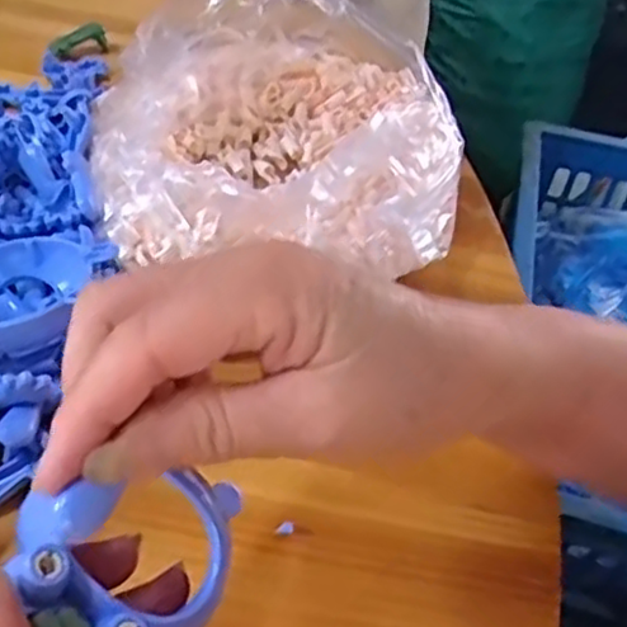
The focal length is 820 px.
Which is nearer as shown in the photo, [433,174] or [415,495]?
[415,495]

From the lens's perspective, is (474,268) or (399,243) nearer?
(399,243)

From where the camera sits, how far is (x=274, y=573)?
299mm

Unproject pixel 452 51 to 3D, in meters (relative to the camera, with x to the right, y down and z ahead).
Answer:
(0.245, -0.462, 1.436)

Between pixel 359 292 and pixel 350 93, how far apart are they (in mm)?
304

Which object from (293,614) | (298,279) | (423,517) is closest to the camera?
(298,279)

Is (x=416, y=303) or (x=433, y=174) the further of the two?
(x=433, y=174)

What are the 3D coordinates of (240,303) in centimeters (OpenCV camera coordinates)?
(-1.8, -0.2, 19.9)

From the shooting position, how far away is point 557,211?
124.4cm

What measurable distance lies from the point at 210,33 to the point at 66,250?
5.68 inches

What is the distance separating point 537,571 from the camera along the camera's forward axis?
31.1 cm

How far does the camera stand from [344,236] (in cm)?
38.4

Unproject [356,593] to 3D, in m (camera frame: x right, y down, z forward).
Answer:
(0.015, 0.101, 0.297)

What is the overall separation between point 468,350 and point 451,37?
1311mm

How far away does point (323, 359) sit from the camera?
0.662 feet

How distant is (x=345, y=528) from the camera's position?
313 millimetres

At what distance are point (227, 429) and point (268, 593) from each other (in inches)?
4.54

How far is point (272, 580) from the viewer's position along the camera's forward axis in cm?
29.7

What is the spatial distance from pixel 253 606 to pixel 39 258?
0.564 ft

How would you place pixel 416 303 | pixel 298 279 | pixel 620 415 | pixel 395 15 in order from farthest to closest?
pixel 395 15
pixel 620 415
pixel 416 303
pixel 298 279

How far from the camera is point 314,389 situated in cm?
20.3

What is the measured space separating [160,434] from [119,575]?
0.057 m

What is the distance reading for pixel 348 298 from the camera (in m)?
0.204
